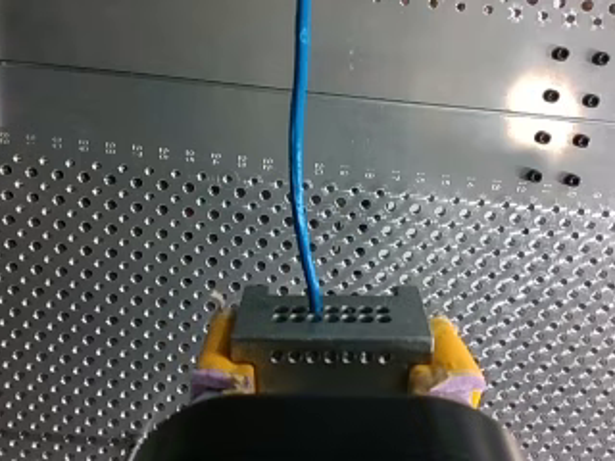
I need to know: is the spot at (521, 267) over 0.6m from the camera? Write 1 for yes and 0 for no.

0

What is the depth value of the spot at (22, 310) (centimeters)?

48.8

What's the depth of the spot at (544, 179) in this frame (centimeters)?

44.8

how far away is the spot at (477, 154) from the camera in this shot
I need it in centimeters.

44.3

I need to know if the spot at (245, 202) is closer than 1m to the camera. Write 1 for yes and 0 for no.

1

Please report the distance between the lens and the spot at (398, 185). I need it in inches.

17.8

